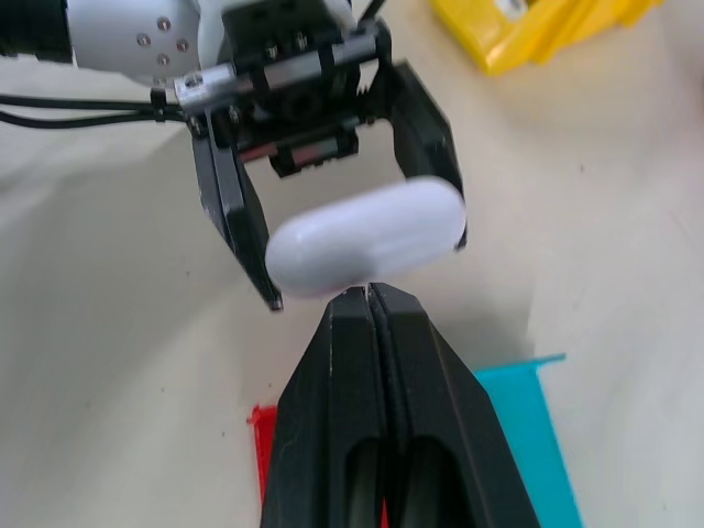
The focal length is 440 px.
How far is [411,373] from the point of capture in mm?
64

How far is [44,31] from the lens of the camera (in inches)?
7.14

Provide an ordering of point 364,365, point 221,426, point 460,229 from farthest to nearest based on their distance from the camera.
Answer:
point 221,426, point 460,229, point 364,365

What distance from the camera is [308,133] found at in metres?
0.17

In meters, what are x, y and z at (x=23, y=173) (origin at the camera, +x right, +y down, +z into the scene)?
(-0.184, -0.052, 0.243)

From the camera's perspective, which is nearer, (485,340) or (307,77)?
(307,77)

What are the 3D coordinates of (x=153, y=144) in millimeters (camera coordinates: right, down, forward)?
(-114, -70, 252)

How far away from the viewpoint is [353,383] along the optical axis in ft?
0.21

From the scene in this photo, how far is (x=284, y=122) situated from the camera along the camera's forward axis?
0.16m

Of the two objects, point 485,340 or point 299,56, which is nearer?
point 299,56

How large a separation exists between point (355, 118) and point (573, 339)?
6.90 inches

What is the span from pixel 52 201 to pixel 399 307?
0.798 ft

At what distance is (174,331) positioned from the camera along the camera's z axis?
0.23m

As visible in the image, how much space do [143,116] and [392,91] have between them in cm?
15.8

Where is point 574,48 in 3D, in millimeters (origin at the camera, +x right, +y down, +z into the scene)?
(168, -160, 319)

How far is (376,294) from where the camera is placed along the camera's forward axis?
86 millimetres

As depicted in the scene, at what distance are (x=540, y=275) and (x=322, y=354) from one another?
22.0 centimetres

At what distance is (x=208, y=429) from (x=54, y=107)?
20.0cm

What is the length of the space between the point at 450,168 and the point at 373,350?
0.09 metres

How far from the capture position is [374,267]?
109 mm

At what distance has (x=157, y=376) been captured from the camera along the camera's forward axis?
218 mm

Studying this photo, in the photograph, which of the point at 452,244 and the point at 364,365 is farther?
the point at 452,244

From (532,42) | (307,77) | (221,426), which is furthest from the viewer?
(532,42)
